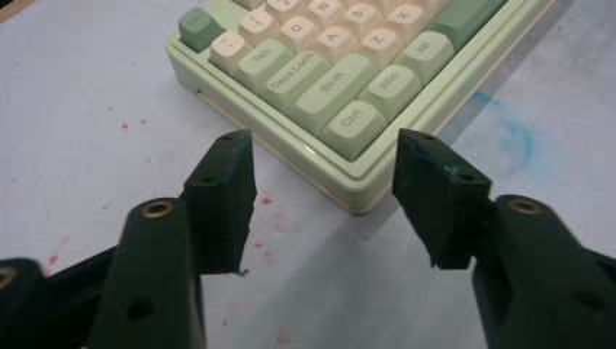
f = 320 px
Given a maximum jaw aperture of 1 cm, is the Ctrl key at pixel <358, 125> narrow enough to be grasped between the jaws? (yes/no)
=> no
what's the camera-frame offset from the keyboard at pixel <326, 73> to the Ctrl key at pixel <358, 125> (left/right, up/down, forward/back)? Answer in cm. Count right and down and forward as positive.
=> [+1.1, +2.5, -1.6]
